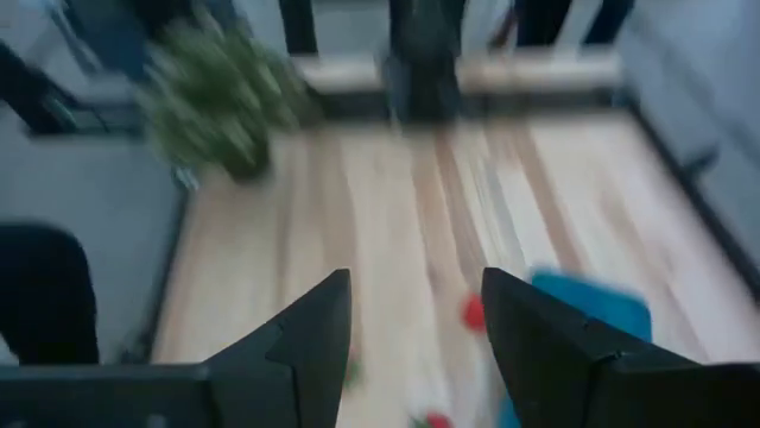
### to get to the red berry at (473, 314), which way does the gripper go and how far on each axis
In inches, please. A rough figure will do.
4 to the right; 8 down; 12 forward

